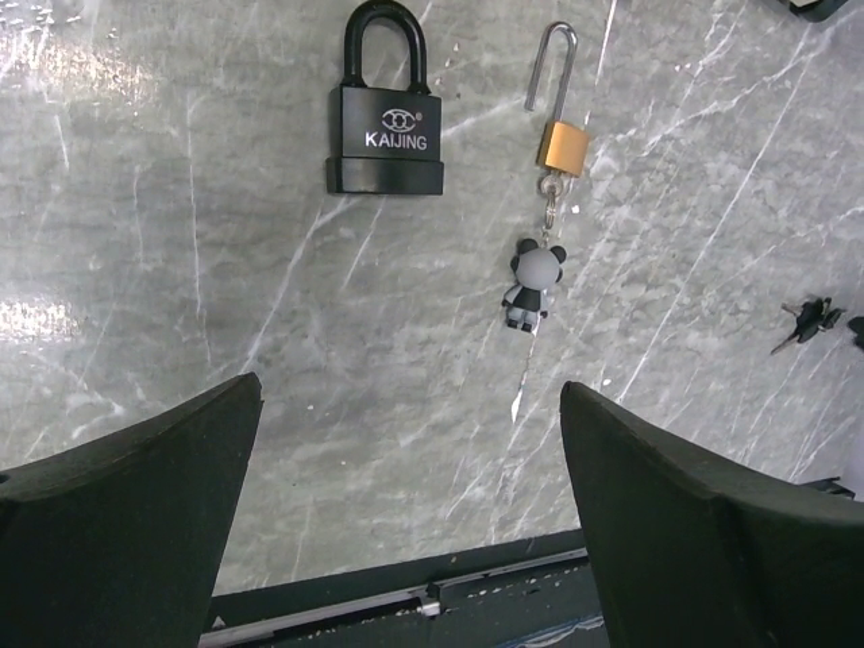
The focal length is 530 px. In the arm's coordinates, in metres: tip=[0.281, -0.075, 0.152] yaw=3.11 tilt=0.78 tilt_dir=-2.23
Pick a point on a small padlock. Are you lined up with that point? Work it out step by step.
Small padlock: at (564, 142)
Where the gripper would land, going straight down: (281, 293)
Offset right in the picture ≈ 0.169 m
Offset up in the picture ≈ 0.078 m
Picture right, in the arm's axes = (cos(yaw), sin(yaw)) = (cos(3.11), sin(3.11)) = (-1.000, 0.032)
Picture up, in the arm's axes = (-sin(yaw), cos(yaw)) = (-0.032, -1.000)
Move = offset right * picture right + offset up * picture up = 0.169 * (-1.000, 0.032) + 0.078 * (-0.032, -1.000) = (-0.171, -0.073) m
Target = tip + move = (0.281, -0.075) + (-0.171, -0.073) = (0.110, -0.148) m
Length of the move = sqrt((-0.171)^2 + (-0.073)^2) = 0.186 m
Lined up (within 0.02 m)? 0.186 >= 0.02, so no
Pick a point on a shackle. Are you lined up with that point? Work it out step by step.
Shackle: at (554, 27)
Where the gripper would land, going straight down: (281, 293)
Offset right in the picture ≈ 0.162 m
Offset up in the picture ≈ 0.141 m
Picture right, in the arm's axes = (cos(yaw), sin(yaw)) = (cos(3.11), sin(3.11)) = (-1.000, 0.032)
Picture up, in the arm's axes = (-sin(yaw), cos(yaw)) = (-0.032, -1.000)
Move = offset right * picture right + offset up * picture up = 0.162 * (-1.000, 0.032) + 0.141 * (-0.032, -1.000) = (-0.167, -0.136) m
Target = tip + move = (0.281, -0.075) + (-0.167, -0.136) = (0.114, -0.211) m
Length of the move = sqrt((-0.167)^2 + (-0.136)^2) = 0.215 m
Lined up (within 0.02 m)? 0.215 >= 0.02, so no
